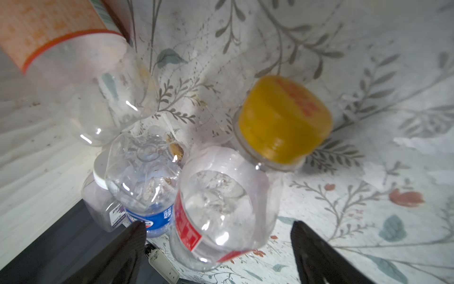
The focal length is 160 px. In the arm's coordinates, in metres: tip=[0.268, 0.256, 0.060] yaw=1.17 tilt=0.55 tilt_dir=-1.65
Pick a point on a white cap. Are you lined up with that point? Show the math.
White cap: at (100, 166)
Where the gripper would land: (216, 229)
Gap right in the image ≈ -0.134 m
Gap up in the image ≈ -0.018 m (measured in the arm's xy plane; from this camera angle, the point appears above the landing spot)
Image right, in the arm's axes = (cos(yaw), sin(yaw)) = (cos(1.17), sin(1.17)) = (0.390, 0.921)
Image up, in the arm's axes = (-sin(yaw), cos(yaw)) = (-0.921, 0.390)
Move = gap right × image right + gap up × image up = -0.134 × (0.390, 0.921) + (-0.018) × (-0.921, 0.390) = (-0.036, -0.130) m
Target = tip + move = (0.268, 0.256) + (-0.036, -0.130) = (0.232, 0.126) m
Distance to move = √((-0.036)² + (-0.130)²) = 0.135 m
Lined up (within 0.02 m)? 0.135 ≥ 0.02, so no
